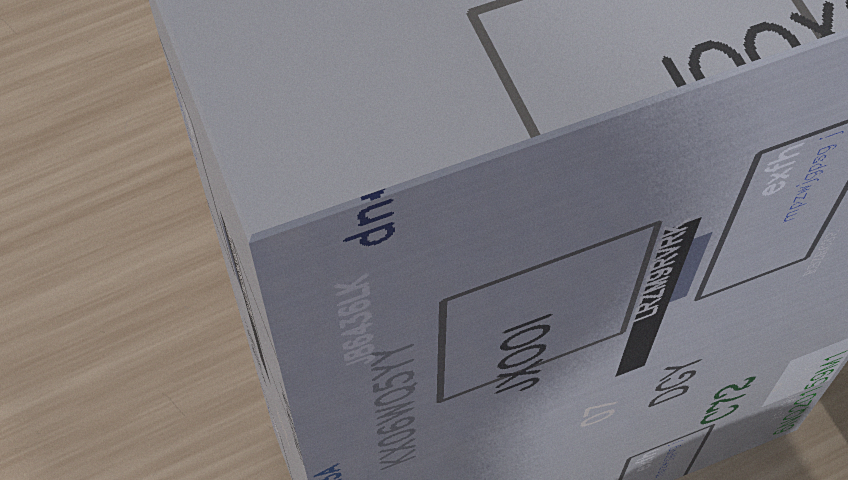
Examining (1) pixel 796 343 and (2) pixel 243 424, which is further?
(2) pixel 243 424

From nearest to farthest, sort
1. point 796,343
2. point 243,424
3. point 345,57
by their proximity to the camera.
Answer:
point 345,57 < point 796,343 < point 243,424

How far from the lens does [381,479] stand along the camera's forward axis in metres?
0.300

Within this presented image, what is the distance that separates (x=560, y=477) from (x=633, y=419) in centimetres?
3.3

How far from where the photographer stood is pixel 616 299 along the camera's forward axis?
0.261 metres

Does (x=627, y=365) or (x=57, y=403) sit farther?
(x=57, y=403)

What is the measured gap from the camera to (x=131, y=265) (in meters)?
0.453

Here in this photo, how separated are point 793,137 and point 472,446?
115 millimetres

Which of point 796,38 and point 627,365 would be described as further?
point 627,365

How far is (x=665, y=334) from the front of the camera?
11.46 inches

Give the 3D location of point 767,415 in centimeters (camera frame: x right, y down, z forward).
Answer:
(10.3, 5.2, 39.1)

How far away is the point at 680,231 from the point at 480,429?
0.078 metres

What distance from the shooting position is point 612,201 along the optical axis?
22.1 cm

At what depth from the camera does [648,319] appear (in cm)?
27.8

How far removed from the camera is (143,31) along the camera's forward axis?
500 mm

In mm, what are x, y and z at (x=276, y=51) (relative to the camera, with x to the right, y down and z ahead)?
(-23, -29, 201)

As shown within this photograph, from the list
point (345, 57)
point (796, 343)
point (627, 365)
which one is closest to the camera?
point (345, 57)

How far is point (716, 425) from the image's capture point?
1.240ft

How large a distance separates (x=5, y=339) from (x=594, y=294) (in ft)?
0.836

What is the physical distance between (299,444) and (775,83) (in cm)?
11.7

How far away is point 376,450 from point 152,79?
0.819 ft

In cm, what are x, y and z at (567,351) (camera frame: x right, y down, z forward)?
(3.0, 2.3, 27.6)

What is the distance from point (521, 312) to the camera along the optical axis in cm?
24.7
